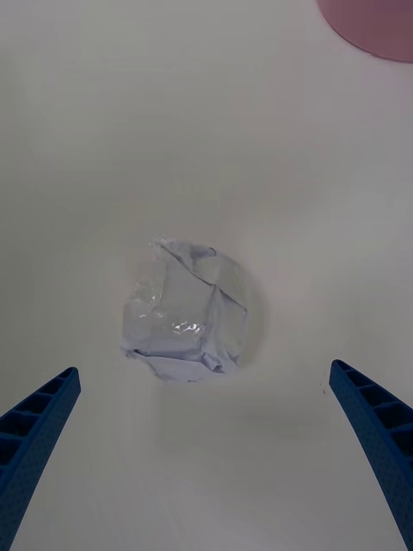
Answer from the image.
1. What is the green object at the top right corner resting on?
The object in the top right corner is pink, not green, and it appears to rest on the white surface.
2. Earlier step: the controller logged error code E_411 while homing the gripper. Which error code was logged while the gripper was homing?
The error code logged was E_411.
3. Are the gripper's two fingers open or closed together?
The two fingers are open, with a wide gap between them.
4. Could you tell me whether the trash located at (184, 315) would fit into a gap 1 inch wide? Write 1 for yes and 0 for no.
0
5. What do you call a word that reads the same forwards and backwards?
A word that reads the same in both directions is called a palindrome.
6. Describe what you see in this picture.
A crumpled, shiny whitish ball lies on a plain pale surface near the middle of the view. Two blue, ribbed gripper fingers reach in from the lower left and lower right. Part of a pink object with a curved edge shows in the top right corner.
